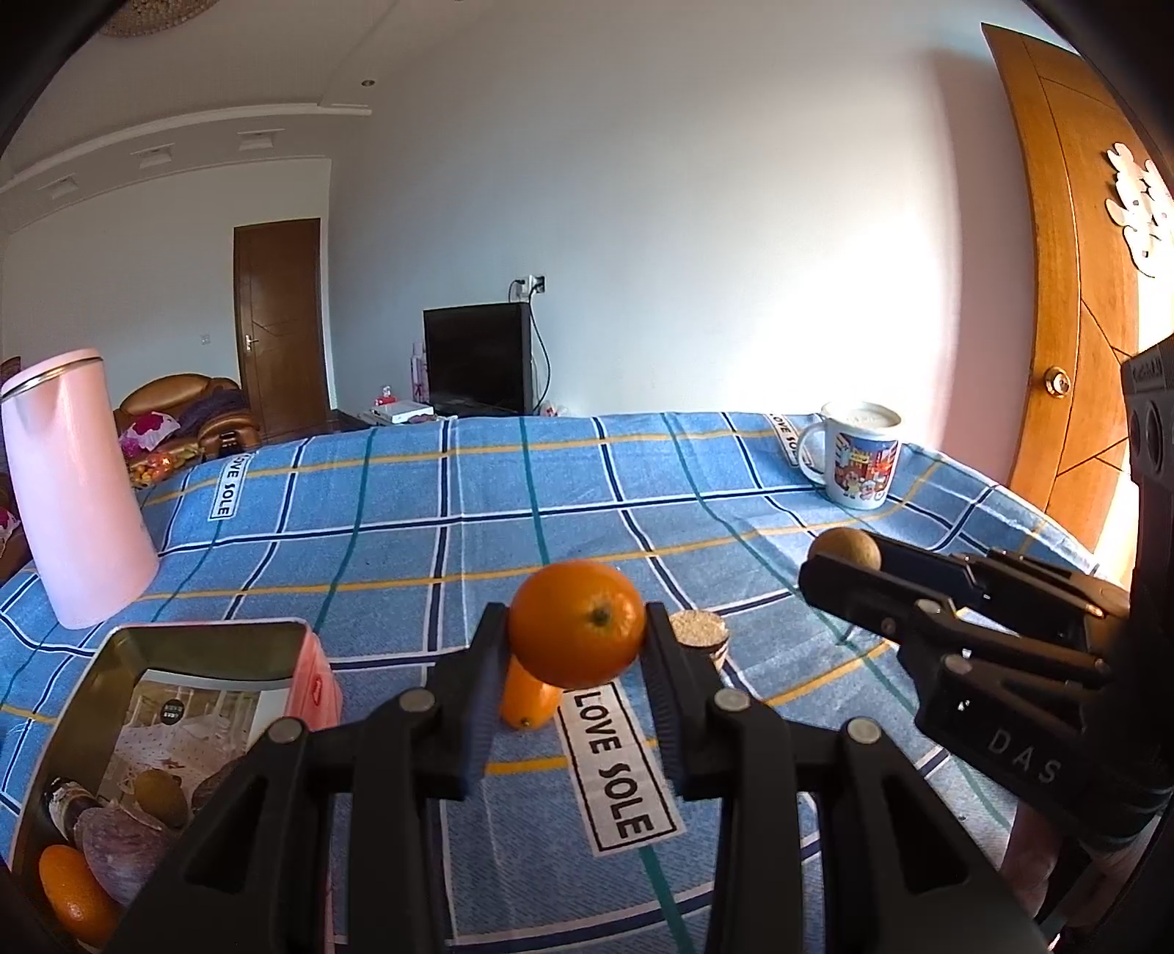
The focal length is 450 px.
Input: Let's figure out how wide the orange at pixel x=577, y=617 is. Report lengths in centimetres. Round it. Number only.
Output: 3
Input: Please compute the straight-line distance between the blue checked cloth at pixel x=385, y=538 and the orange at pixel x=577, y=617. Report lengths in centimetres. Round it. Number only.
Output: 29
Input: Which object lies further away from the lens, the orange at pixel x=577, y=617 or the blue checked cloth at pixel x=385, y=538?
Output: blue checked cloth
